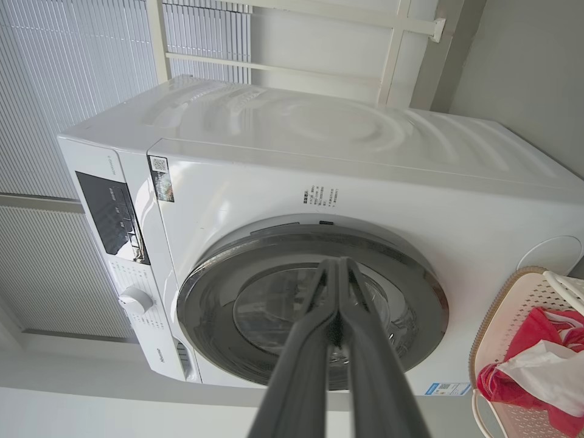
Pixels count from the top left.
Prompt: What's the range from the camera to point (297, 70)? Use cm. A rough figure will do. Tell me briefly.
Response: It's roughly 104 centimetres from the lens.

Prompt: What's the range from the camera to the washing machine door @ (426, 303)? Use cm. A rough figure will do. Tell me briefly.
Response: It's roughly 45 centimetres from the lens.

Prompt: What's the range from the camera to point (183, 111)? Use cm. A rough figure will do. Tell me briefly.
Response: It's roughly 52 centimetres from the lens.

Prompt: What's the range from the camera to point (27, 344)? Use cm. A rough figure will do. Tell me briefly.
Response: It's roughly 195 centimetres from the lens.

